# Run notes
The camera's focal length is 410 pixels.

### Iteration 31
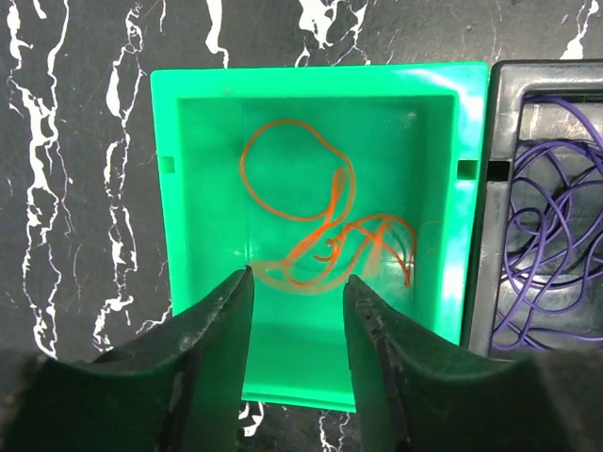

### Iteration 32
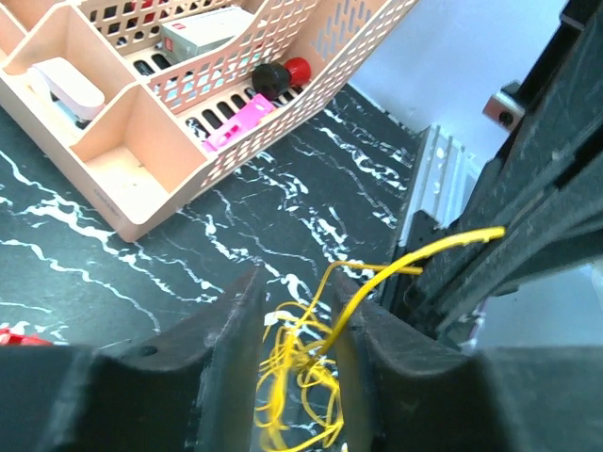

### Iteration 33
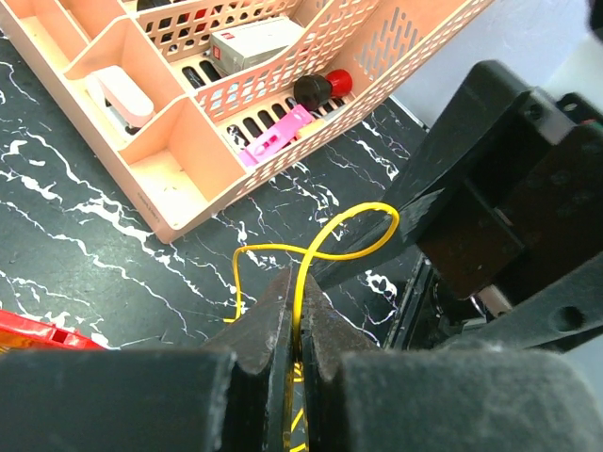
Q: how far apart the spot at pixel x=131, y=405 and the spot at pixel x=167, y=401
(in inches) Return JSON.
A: {"value_in": 0.1}
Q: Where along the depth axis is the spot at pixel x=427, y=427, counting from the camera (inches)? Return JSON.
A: {"value_in": 1.2}
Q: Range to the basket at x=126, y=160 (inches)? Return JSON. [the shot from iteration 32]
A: {"value_in": 14.8}
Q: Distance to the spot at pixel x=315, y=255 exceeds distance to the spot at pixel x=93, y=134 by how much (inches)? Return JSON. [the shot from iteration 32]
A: {"value_in": 4.8}
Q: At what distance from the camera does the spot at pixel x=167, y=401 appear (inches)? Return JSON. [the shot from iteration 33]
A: {"value_in": 1.2}
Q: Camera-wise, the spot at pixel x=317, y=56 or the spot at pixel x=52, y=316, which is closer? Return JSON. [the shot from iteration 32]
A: {"value": "spot at pixel x=52, y=316"}
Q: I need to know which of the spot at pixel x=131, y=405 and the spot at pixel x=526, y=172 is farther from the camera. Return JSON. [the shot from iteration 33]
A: {"value": "spot at pixel x=526, y=172"}
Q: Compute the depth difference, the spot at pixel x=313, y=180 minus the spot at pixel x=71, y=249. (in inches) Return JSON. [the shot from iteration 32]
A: {"value_in": 6.5}
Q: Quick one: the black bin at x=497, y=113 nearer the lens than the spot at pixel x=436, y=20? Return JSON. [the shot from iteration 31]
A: {"value": true}
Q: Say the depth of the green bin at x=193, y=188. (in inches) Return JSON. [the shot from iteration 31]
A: {"value_in": 6.6}
